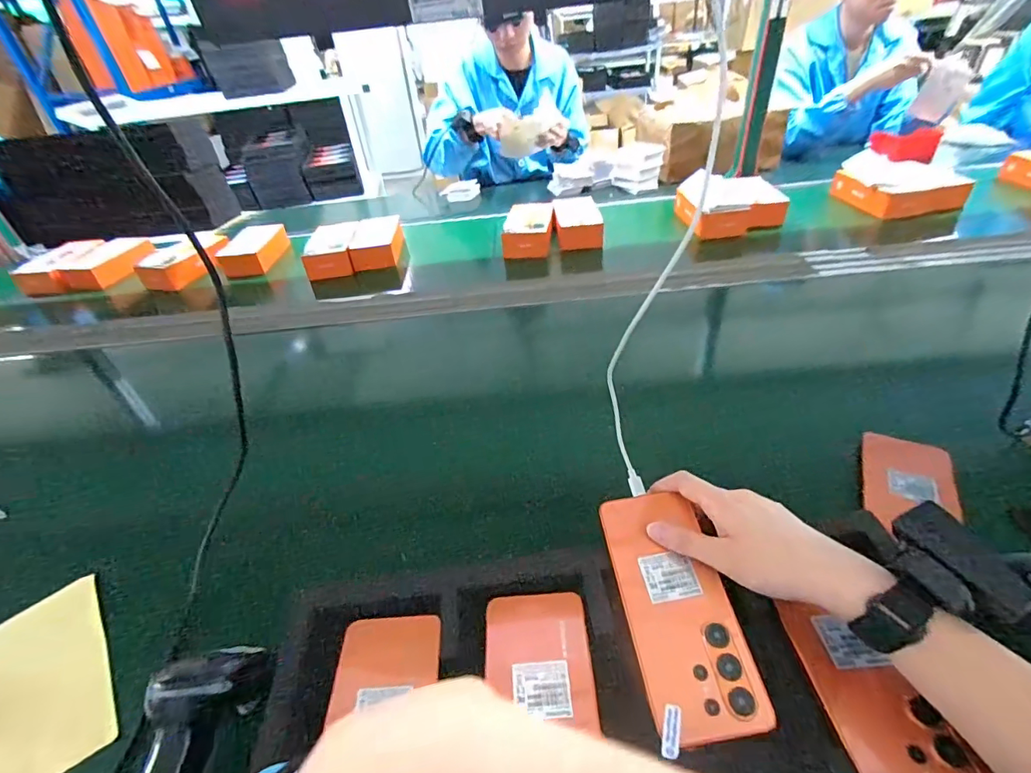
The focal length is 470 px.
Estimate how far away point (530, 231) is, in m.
1.07
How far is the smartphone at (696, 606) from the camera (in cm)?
35.5
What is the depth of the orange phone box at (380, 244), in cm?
112.9
